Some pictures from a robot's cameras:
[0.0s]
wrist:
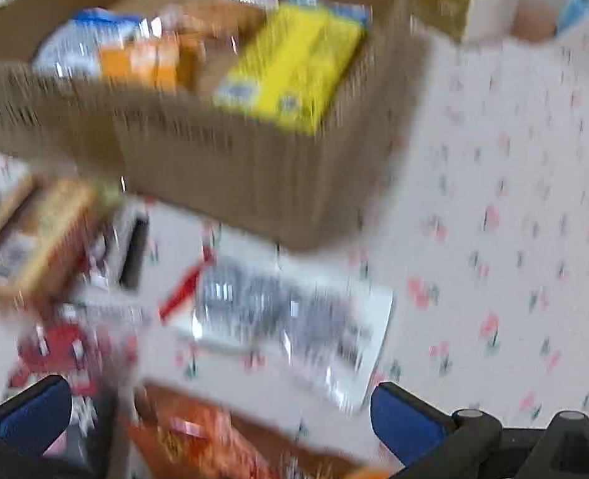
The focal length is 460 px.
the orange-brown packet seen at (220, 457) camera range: 0.148m
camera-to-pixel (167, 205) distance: 0.244m
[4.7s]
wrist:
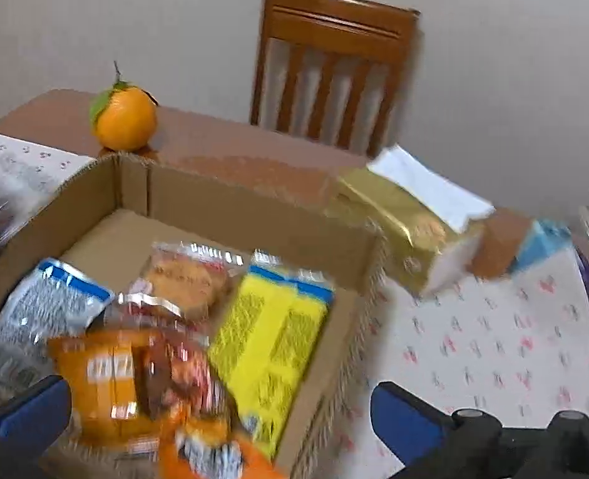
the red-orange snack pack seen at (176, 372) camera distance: 0.264m
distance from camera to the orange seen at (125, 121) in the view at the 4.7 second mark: 0.502m
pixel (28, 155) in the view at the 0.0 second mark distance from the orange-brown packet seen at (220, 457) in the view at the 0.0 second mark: 0.214m
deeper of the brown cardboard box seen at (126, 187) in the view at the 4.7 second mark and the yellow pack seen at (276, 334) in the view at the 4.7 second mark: the brown cardboard box
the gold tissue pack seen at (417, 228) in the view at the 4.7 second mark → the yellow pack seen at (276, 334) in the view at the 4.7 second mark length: 0.167m
